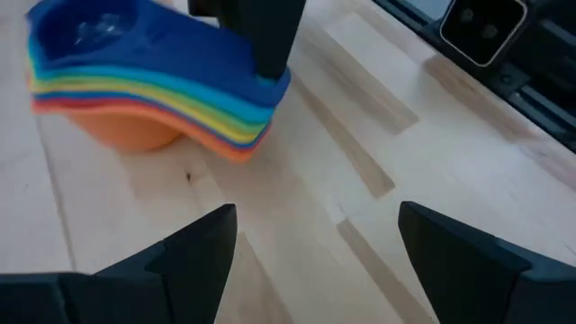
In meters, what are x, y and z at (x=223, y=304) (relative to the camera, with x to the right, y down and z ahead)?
(-0.033, 0.069, 0.143)

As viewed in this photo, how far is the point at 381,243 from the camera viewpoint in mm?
153

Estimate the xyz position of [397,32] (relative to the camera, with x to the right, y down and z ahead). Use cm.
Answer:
(8.7, -10.6, 23.5)

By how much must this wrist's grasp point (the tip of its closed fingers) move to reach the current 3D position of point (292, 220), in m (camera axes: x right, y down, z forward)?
(-0.009, 0.012, 0.054)

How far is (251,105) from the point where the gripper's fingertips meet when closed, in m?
0.060

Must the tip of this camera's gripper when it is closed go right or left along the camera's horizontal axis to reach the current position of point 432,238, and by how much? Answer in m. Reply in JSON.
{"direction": "right", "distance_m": 0.031}

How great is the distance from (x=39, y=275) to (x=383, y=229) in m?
0.147

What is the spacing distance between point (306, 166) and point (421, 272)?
0.100 metres

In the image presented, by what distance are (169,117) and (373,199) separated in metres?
0.116

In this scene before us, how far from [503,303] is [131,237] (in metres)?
0.171

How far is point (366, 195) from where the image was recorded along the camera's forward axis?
167mm

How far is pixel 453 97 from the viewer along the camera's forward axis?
0.198m

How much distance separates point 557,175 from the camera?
0.165 metres

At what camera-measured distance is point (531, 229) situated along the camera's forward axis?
151 mm

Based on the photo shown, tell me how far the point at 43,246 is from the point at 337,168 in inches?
6.93

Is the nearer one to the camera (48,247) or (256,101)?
(256,101)

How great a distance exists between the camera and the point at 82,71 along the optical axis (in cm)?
12.3

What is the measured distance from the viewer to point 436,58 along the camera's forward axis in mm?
217

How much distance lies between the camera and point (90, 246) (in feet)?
0.535

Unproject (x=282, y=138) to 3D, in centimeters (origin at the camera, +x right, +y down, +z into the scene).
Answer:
(-0.6, -1.7, 19.3)

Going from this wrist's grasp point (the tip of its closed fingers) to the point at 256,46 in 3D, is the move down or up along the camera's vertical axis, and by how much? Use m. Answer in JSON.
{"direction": "up", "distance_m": 0.071}

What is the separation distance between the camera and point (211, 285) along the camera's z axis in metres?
0.081

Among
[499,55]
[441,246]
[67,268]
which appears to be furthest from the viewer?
[499,55]

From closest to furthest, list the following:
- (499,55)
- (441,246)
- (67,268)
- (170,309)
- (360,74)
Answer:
(170,309), (441,246), (67,268), (499,55), (360,74)

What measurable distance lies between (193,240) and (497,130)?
0.637ft

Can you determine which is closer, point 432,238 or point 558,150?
point 432,238

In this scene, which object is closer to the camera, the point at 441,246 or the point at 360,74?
the point at 441,246
